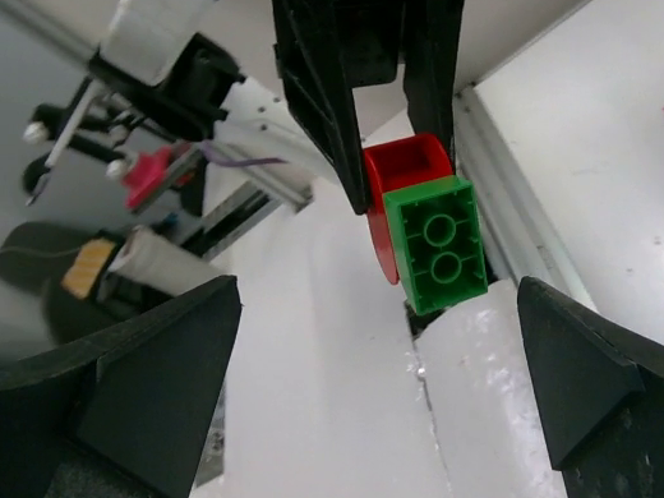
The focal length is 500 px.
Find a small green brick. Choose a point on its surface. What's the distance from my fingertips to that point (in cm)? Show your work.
Where the fingertips would meet: pixel (376, 286), depth ~ 14.9 cm
Small green brick: pixel (432, 213), depth ~ 18.9 cm
Ahead = object depth - fingertip depth = 18.9 - 14.9 = 4.0 cm
Right of the fingertips ~ 1.9 cm
Down from the fingertips ~ -2.2 cm
Distance = sqrt(ahead**2 + right**2 + down**2) = sqrt(4.0**2 + 1.9**2 + (-2.2)**2) = 4.9 cm
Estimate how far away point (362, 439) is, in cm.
61.1
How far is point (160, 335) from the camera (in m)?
0.10
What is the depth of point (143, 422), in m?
0.09
